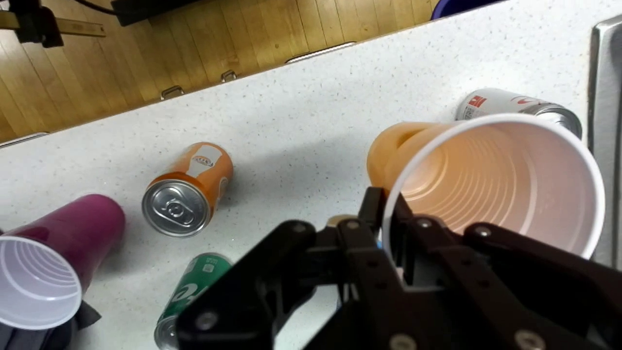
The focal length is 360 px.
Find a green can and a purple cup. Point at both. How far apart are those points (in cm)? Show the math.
Green can: pixel (210, 265), depth ≈ 40.6 cm
Purple cup: pixel (55, 249), depth ≈ 29.1 cm
Difference in the image plane ≈ 10.3 cm
Depth difference = 40.6 - 29.1 = 11.5 cm
Total distance = sqrt(difference in the image plane^2 + depth difference^2) = sqrt(10.3^2 + 11.5^2) = 15.4 cm
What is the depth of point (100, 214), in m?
0.377
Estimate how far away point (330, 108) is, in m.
0.379
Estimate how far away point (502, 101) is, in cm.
31.5
